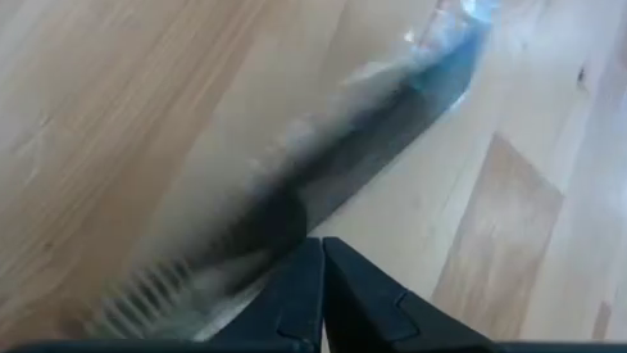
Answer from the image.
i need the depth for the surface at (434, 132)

In this image, the depth of the surface at (434, 132) is roughly 134 mm.

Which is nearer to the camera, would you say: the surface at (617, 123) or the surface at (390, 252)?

In the depth comparison of the surface at (617, 123) and the surface at (390, 252), the closer one is the surface at (390, 252).

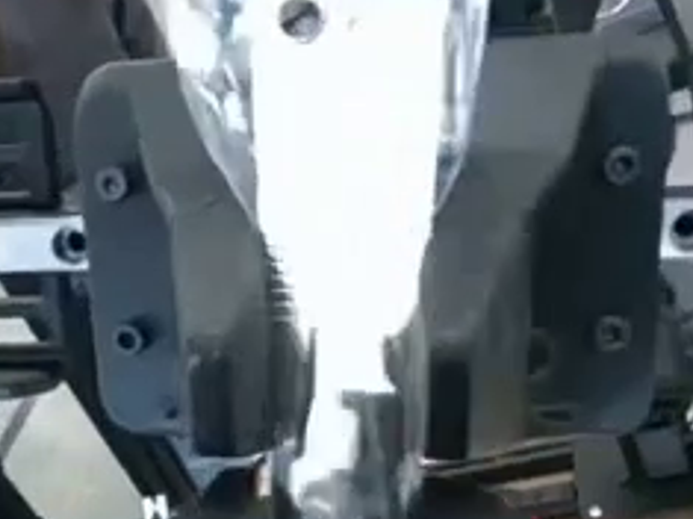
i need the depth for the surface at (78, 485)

In this image, the depth of the surface at (78, 485) is roughly 2454 mm.

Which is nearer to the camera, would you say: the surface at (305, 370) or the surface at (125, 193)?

In the depth comparison of the surface at (305, 370) and the surface at (125, 193), the closer one is the surface at (305, 370).

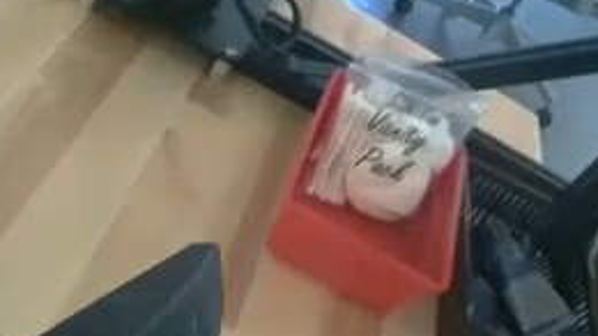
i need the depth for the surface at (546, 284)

In this image, the depth of the surface at (546, 284) is roughly 503 mm.

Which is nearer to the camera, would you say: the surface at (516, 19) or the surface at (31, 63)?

In the depth comparison of the surface at (516, 19) and the surface at (31, 63), the closer one is the surface at (31, 63).

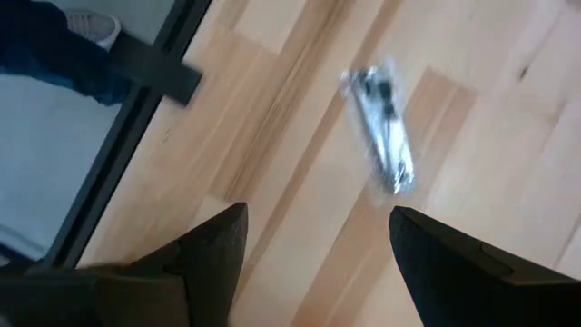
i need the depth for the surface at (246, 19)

In this image, the depth of the surface at (246, 19) is roughly 187 mm.

